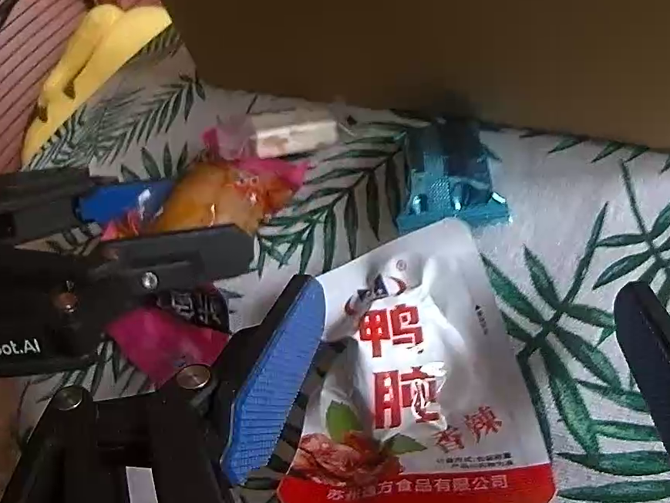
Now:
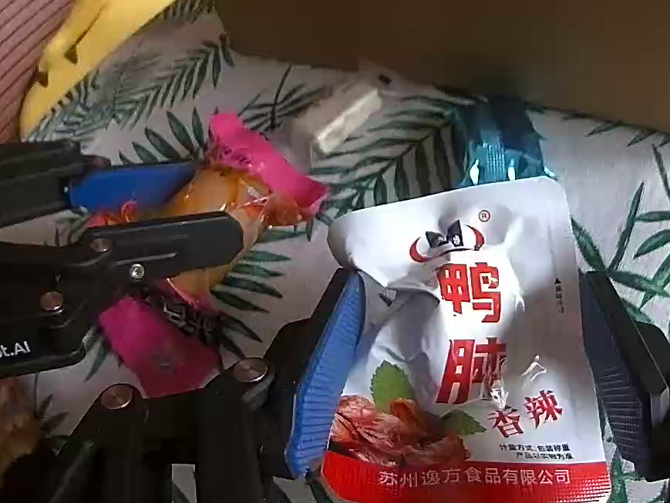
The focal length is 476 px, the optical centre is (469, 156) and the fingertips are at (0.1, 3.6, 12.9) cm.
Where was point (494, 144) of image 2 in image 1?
[438, 172]
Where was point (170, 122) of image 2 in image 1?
[143, 158]
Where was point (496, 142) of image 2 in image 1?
[440, 169]
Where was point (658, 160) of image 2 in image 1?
[625, 176]
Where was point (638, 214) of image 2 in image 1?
[599, 240]
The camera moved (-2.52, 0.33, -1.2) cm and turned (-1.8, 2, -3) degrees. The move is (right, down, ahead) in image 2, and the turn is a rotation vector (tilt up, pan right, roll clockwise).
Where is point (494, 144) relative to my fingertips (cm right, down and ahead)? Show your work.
In image 1: (438, 172)
Lens distortion: small
Without the rotation = (438, 172) rotated by (1.8, -2, 3) degrees = (421, 155)
Shift in x = 421 - 494 = -73 px
Pixels from centre = 421 - 469 = -48 px
Depth = (focal length · move right - pixels from centre · move ahead) / shift = (476 · (-2.52) - (-48) · (-1.2)) / (-73) = (-1199.52 - 57.6) / (-73) = -1257.12 / (-73) = 17.2 cm
Right of the camera = (x - centre x) · depth / focal length = (494 - 469) · 17.2 / 476 = 0.9 cm
Down from the camera = (y - centre y) · depth / focal length = (144 - 156) · 17.2 / 476 = -0.4 cm
From the fingertips = (right, down, depth) - fingertips = (0.9, -0.4, 17.2) - (0.1, 3.6, 12.9) = (0.8, -4.0, 4.3) cm
Between the fingers? no
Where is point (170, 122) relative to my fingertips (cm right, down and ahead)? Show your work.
In image 1: (143, 158)
Lens distortion: too large to triangulate
Depth by eye ≈ 23.9 cm
Right of the camera ≈ -17.6 cm
Down from the camera ≈ -2.0 cm
From the fingertips = (right, down, depth) - fingertips = (-17.6, -2.0, 23.9) - (0.1, 3.6, 12.9) = (-17.7, -5.6, 11.0) cm
Between the fingers? no
